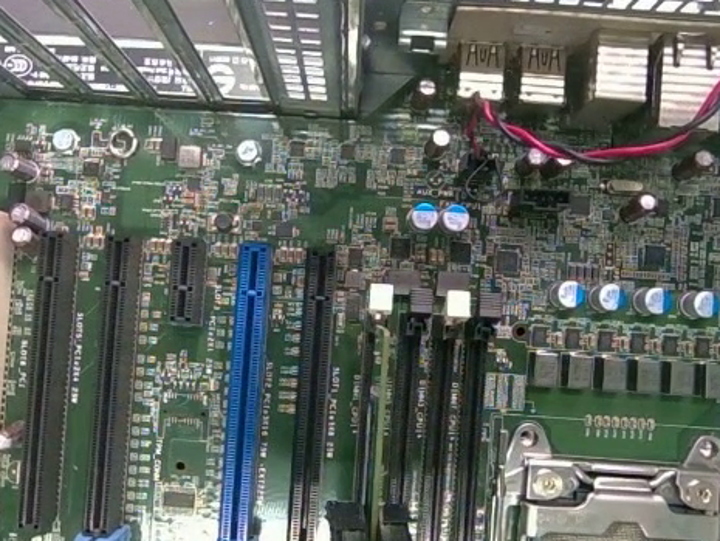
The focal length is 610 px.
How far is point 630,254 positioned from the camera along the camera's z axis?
19.4cm

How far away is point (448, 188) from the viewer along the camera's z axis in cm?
19.4

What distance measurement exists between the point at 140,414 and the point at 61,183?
7.7cm

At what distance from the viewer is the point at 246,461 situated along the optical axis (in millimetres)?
178

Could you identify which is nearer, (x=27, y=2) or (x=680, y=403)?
(x=27, y=2)

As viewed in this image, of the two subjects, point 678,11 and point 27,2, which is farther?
point 678,11

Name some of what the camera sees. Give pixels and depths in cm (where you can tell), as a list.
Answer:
- ram (372, 437)
- green motherboard (178, 430): 18.6 cm
- square metal CPU socket (620, 530): 18.4 cm

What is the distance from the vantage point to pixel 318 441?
185 millimetres

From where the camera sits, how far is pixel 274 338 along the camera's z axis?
0.189m

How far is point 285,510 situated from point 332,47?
133 mm

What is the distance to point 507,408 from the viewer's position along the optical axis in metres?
0.189

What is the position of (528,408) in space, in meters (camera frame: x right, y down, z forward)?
(0.052, 0.043, 0.189)

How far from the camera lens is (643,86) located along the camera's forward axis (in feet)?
0.553

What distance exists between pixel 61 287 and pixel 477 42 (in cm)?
14.5

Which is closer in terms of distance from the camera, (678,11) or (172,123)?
(678,11)

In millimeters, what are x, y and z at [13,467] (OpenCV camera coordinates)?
(-109, 62, 183)

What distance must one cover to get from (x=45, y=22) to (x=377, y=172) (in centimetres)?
9.9

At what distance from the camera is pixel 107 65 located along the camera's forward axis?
0.167m
